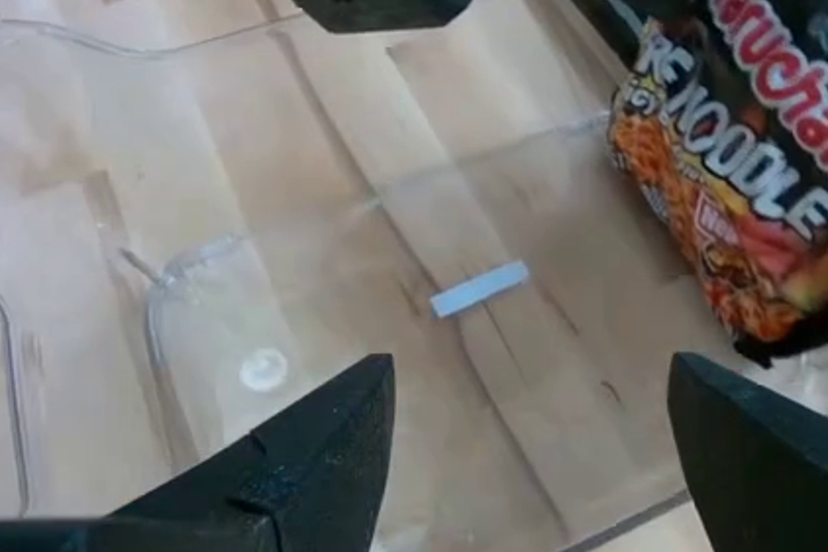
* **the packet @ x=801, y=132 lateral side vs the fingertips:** Right
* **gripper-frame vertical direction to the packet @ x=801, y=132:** Up
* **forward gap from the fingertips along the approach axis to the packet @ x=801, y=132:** 78 millimetres
